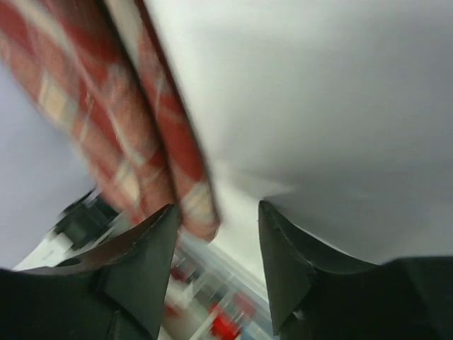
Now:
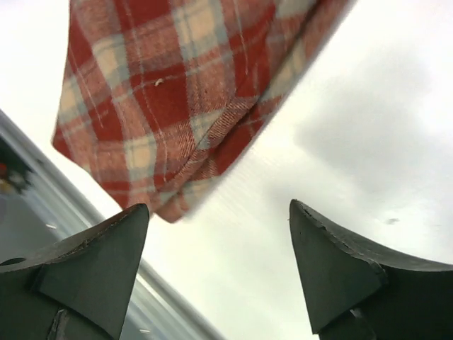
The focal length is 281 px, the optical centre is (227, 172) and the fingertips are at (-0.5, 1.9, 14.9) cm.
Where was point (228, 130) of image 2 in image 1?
[151, 130]
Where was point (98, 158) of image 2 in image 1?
[117, 197]
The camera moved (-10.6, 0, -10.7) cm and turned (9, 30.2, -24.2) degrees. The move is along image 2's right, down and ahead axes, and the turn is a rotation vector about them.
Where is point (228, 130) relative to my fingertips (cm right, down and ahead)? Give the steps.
Same point in image 1: (151, 130)
Lens distortion: small
With the camera's turn undone = (151, 130) rotated by (-9, -30.2, 24.2) degrees = (-20, 94)
Parallax in x = -20 − 228 = -248 px
Pixels from centre = -20 − 227 = -247 px
Depth = (focal length × move right − pixels from centre × move ahead) ÷ parallax = (281 × (-10.6) − (-247) × (-10.7)) ÷ (-248) = (-2978.6 − 2642.9) ÷ (-248) = -5621.5 ÷ (-248) = 22.7 cm
Right of the camera = (x − centre x) × depth ÷ focal length = (228 − 227) × 22.7 ÷ 281 = 0.1 cm
Down from the camera = (y − centre y) × depth ÷ focal length = (130 − 172) × 22.7 ÷ 281 = -3.4 cm
From the fingertips = (right, down, depth) − fingertips = (0.1, -3.4, 22.7) − (-0.5, 1.9, 14.9) = (0.6, -5.3, 7.8) cm
Is that point where the fingertips would close? no
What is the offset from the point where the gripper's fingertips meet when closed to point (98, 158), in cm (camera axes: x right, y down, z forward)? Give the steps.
Same point in image 1: (117, 197)
Lens distortion: small
With the camera's turn undone = (117, 197) rotated by (-9, -30.2, 24.2) degrees = (-140, 151)
Parallax in x = -140 − 98 = -238 px
Pixels from centre = -140 − 227 = -367 px
Depth = (focal length × move right − pixels from centre × move ahead) ÷ parallax = (281 × (-10.6) − (-367) × (-10.7)) ÷ (-238) = (-2978.6 − 3926.9) ÷ (-238) = -6905.5 ÷ (-238) = 29.0 cm
Right of the camera = (x − centre x) × depth ÷ focal length = (98 − 227) × 29.0 ÷ 281 = -13.3 cm
Down from the camera = (y − centre y) × depth ÷ focal length = (158 − 172) × 29.0 ÷ 281 = -1.4 cm
From the fingertips = (right, down, depth) − fingertips = (-13.3, -1.4, 29.0) − (-0.5, 1.9, 14.9) = (-12.8, -3.3, 14.1) cm
Is that point where the fingertips would close? no
